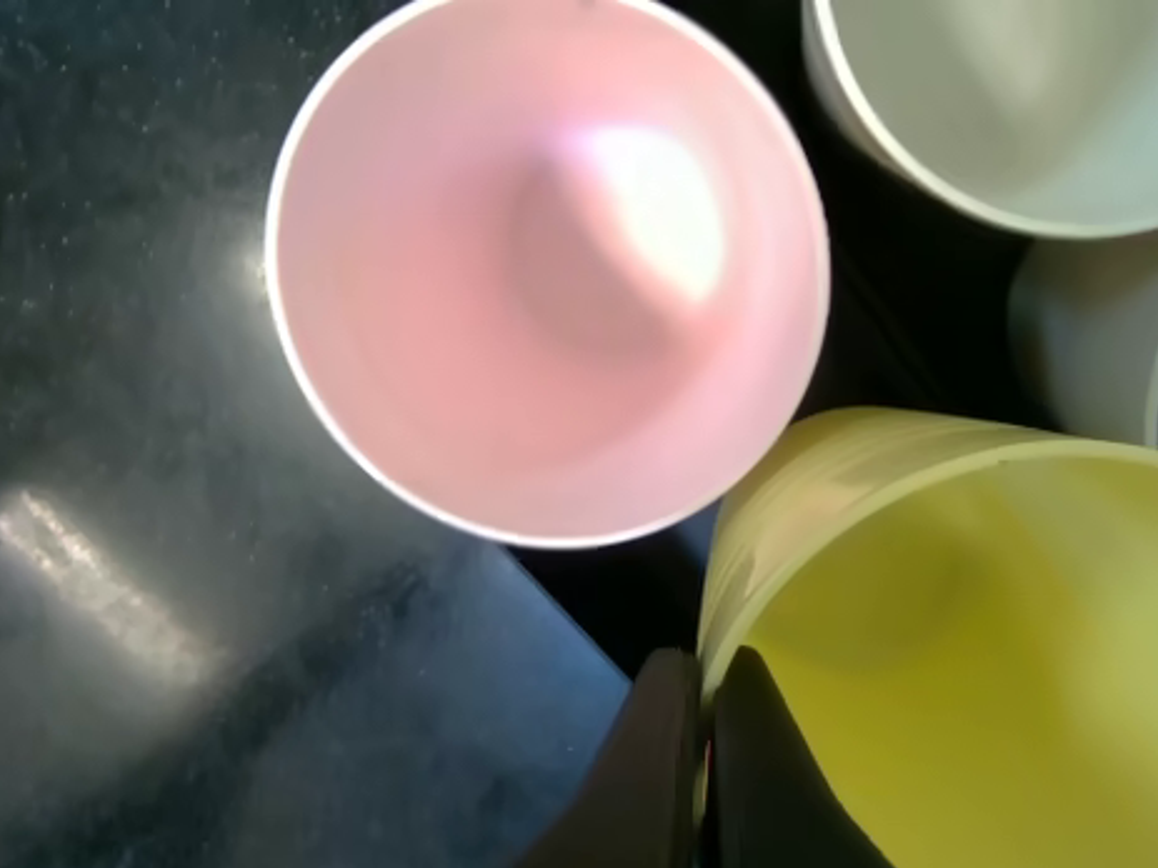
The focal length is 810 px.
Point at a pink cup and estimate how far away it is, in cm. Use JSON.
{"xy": [546, 263], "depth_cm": 17.5}
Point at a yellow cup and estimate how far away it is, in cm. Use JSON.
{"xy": [1054, 676], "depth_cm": 14.1}
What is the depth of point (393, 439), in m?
0.119
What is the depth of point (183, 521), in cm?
20.7
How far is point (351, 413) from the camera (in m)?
0.114
